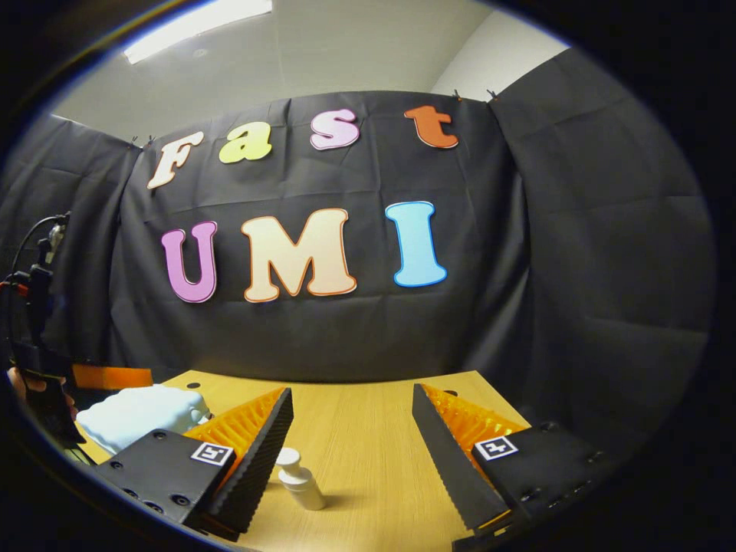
| distance camera to the point at <500, 153> (cm) | 85.8 |
| distance from camera to the point at <425, 325> (cm) | 78.1 |
| true distance the point at <425, 325> to the point at <500, 153> (cm) | 90.4 |
| the point at <473, 162> z-depth (cm) | 86.9 |
| est. distance the point at <270, 277> to the point at <379, 444> (cm) | 65.7 |
| farther from viewpoint the point at <379, 444> vs the point at <270, 277> | point at <270, 277> |
| dist the point at <438, 212> to the point at <473, 162> (cm) | 35.0 |
